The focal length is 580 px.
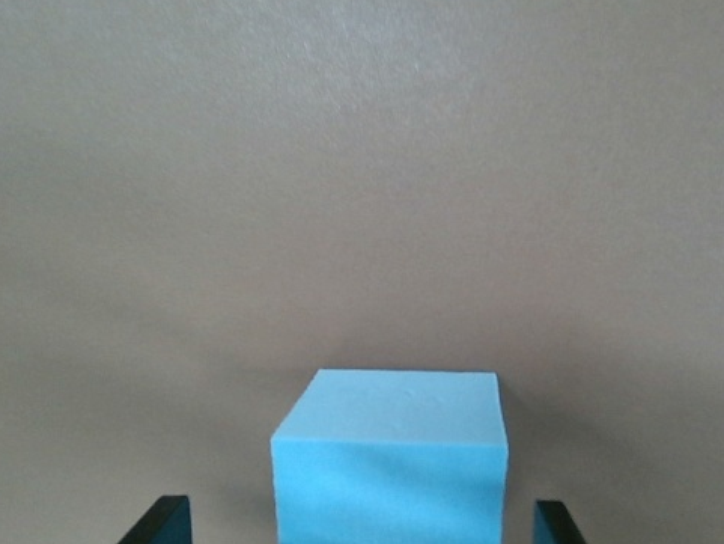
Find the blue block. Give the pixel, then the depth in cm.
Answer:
(389, 505), 13.7 cm

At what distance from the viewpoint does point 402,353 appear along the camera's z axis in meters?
0.19

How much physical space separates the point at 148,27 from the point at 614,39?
144 millimetres

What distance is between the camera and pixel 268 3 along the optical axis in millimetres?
185

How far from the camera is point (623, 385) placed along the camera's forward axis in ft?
0.60

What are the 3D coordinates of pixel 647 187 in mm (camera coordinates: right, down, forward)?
(88, -26, 175)

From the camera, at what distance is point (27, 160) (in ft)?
0.66

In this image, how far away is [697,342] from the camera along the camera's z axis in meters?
0.18

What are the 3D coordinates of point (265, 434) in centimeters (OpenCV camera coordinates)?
(-3.3, 5.6, 20.1)

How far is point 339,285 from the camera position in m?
0.19

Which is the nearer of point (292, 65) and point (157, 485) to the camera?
point (292, 65)

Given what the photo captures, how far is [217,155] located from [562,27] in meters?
0.11

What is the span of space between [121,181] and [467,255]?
11.5 cm

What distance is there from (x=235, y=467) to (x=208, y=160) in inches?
4.13

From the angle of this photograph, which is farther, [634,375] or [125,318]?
[125,318]

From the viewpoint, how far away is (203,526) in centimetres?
20.8

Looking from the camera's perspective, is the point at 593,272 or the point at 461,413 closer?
the point at 461,413

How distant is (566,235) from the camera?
0.590 ft
